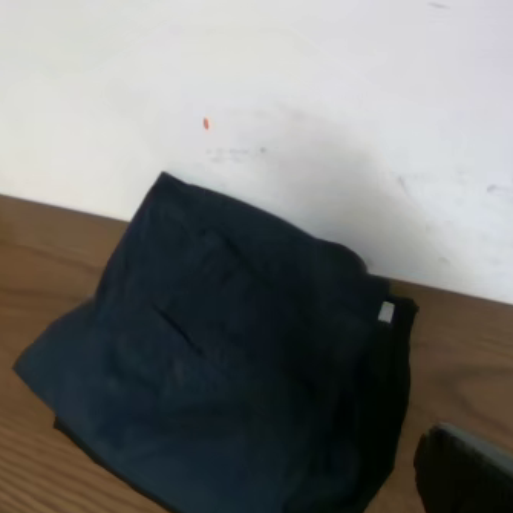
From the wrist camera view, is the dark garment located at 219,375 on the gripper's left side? No
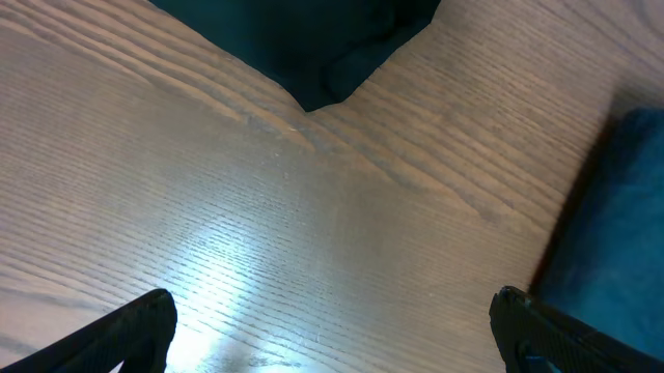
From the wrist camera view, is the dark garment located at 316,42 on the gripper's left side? Yes
